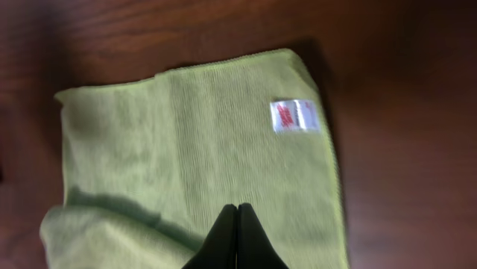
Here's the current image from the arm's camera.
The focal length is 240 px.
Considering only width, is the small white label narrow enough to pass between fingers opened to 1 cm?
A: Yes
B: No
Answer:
B
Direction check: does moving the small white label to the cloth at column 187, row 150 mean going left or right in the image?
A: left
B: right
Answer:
A
